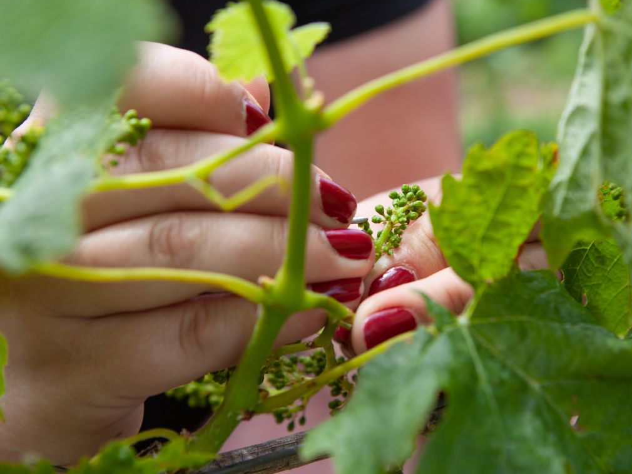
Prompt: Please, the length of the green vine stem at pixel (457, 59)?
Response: It's about 5.8 cm long.

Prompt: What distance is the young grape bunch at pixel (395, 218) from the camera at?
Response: Approximately 29.4 cm.

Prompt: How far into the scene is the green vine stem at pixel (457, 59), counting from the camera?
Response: The depth is 21.5 cm.

